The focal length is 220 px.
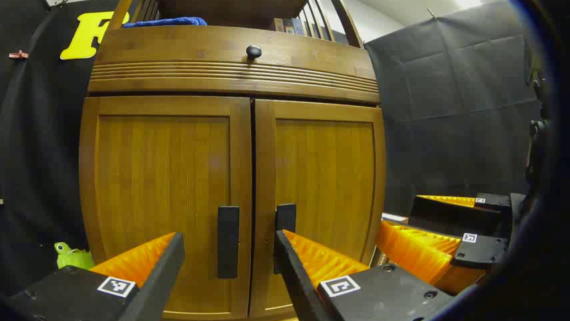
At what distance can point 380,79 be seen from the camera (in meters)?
1.15

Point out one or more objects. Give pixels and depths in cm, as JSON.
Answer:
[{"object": "blue cloth", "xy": [166, 22], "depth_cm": 29.6}, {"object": "dark vertical handle", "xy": [228, 242], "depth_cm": 29.8}, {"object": "green toy", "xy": [72, 256], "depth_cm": 26.3}, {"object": "round knob", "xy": [254, 51], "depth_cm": 30.3}]

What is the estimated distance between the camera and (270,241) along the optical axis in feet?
1.12

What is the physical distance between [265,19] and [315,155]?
0.75 meters

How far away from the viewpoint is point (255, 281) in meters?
0.34

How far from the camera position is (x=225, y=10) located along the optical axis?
0.62m

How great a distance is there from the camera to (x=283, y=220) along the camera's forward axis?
1.089 ft

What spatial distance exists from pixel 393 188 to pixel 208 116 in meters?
1.10

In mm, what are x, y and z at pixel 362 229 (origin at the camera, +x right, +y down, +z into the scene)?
(173, 166, 419)

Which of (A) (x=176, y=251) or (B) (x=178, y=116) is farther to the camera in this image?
(B) (x=178, y=116)

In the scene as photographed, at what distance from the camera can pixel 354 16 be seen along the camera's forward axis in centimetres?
150.6

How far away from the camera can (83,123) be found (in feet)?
0.71

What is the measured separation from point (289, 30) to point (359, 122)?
1.606ft

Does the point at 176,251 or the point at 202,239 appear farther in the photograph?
the point at 202,239

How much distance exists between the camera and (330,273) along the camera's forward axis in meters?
0.10

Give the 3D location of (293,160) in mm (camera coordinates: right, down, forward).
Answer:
(13, 1, 351)

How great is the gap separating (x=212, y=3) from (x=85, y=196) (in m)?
0.83

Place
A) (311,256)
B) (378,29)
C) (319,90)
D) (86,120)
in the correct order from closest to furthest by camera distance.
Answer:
(311,256), (86,120), (319,90), (378,29)
